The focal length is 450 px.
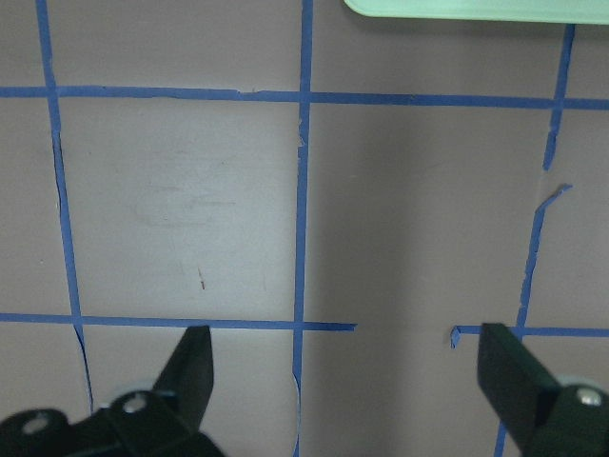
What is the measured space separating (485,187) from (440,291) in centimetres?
11.8

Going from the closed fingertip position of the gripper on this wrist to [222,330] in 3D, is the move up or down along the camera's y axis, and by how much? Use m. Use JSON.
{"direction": "down", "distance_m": 0.074}

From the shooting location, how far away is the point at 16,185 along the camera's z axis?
17.34 inches

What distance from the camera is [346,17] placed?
399 millimetres

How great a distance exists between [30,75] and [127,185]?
0.429 feet

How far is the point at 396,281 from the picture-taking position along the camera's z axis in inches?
18.36

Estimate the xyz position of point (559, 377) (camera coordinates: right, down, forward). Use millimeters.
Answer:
(275, 168, 495)

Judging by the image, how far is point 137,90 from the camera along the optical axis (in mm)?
416

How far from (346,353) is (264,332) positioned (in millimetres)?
94

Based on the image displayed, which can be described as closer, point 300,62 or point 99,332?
point 300,62

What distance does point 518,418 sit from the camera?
0.380ft

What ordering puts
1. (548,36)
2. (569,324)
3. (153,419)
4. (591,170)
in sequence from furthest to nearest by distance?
1. (569,324)
2. (591,170)
3. (548,36)
4. (153,419)

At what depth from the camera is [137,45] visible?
0.406 m

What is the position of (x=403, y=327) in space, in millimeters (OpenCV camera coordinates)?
(99, 109, 481)

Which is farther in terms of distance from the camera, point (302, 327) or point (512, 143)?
point (302, 327)

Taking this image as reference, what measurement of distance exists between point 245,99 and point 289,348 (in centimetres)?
26.5

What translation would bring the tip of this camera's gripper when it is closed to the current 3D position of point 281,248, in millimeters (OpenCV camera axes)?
(-43, -16, 298)

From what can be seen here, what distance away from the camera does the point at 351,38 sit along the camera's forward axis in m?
0.404

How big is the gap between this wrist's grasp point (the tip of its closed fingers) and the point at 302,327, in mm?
330

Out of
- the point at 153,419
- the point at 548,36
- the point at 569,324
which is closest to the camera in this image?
the point at 153,419

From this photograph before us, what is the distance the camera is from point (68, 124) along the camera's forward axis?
0.425 metres

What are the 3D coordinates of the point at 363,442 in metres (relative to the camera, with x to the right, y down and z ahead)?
(0.059, 0.252, 0.520)

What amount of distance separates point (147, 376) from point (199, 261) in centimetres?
15.3

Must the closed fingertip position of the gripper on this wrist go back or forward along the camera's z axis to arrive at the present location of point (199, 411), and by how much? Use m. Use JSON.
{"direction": "back", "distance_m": 0.031}

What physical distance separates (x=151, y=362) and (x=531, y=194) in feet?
1.437

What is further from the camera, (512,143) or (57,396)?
(57,396)

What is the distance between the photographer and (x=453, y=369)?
1.621 feet
